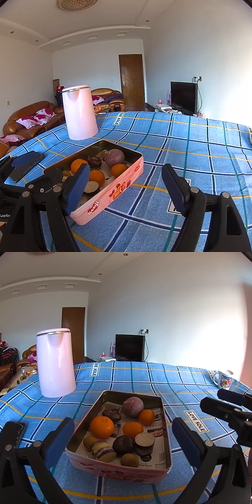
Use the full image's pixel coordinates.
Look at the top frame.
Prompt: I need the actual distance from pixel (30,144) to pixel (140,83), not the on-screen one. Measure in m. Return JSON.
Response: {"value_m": 4.369}

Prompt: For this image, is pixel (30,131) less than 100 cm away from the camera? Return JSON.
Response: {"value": false}

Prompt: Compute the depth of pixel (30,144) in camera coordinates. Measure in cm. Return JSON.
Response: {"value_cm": 37.0}

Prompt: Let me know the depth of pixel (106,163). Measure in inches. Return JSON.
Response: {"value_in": 10.5}

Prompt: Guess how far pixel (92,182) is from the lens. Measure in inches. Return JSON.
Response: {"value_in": 8.1}

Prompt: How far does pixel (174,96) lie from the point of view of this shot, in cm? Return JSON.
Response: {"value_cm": 196.0}

